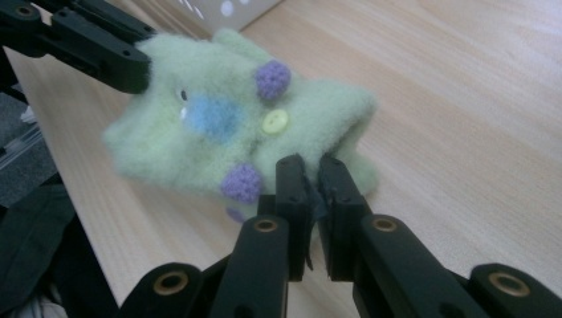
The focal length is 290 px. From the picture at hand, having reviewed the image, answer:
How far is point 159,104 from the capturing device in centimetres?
12.4

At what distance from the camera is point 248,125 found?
98 mm

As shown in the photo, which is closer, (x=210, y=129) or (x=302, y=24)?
(x=210, y=129)

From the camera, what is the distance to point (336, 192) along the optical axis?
3.02 inches

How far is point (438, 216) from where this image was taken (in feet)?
0.417

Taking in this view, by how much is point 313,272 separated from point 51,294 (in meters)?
0.243

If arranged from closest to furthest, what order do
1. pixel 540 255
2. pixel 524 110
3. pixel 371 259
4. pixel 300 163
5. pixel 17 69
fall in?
pixel 371 259, pixel 300 163, pixel 540 255, pixel 524 110, pixel 17 69

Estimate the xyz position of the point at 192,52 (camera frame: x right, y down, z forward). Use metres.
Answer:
(-0.033, -0.040, 0.109)

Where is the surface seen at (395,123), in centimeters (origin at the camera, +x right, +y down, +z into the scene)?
(6.1, -1.8, 15.1)

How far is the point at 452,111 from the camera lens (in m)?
0.148

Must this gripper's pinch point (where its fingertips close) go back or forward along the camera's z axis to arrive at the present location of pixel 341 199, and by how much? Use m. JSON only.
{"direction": "back", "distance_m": 0.038}

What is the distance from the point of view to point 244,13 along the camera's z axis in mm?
199

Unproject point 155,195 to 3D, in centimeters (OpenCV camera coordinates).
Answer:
(-7.0, 2.1, 16.3)

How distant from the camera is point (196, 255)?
14.2 cm

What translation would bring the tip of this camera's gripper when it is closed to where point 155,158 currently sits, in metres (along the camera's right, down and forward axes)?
(-0.058, -0.007, 0.001)

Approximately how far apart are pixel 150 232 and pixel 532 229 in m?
0.176

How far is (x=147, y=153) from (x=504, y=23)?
0.672 feet

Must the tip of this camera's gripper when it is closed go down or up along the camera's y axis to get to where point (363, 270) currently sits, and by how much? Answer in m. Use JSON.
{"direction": "down", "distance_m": 0.020}

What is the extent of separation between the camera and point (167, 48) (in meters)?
0.121

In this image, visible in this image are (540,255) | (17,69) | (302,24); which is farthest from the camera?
(17,69)

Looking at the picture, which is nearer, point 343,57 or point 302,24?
point 343,57

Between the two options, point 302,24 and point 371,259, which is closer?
point 371,259

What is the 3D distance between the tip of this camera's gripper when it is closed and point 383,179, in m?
0.050

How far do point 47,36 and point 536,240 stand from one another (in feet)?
0.709

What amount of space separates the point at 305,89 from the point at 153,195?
0.112 m

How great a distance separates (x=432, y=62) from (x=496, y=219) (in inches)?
3.58

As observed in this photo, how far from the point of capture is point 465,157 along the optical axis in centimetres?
13.6
